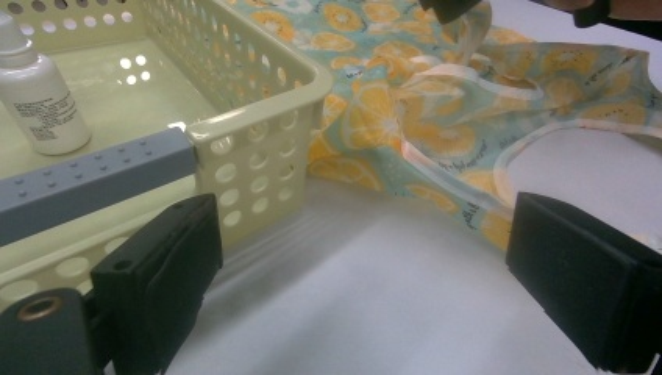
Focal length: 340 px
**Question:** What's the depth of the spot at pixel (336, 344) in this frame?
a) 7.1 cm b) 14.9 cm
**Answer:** b

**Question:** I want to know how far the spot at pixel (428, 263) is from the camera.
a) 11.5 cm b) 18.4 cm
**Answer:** b

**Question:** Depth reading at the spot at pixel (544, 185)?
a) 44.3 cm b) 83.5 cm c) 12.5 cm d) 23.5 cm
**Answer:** d

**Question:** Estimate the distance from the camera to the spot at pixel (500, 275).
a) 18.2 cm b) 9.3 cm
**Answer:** a

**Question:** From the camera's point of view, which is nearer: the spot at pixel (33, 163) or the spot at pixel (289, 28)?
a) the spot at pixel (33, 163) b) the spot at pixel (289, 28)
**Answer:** a

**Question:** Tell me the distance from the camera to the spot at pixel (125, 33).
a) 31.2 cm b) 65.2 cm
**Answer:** a

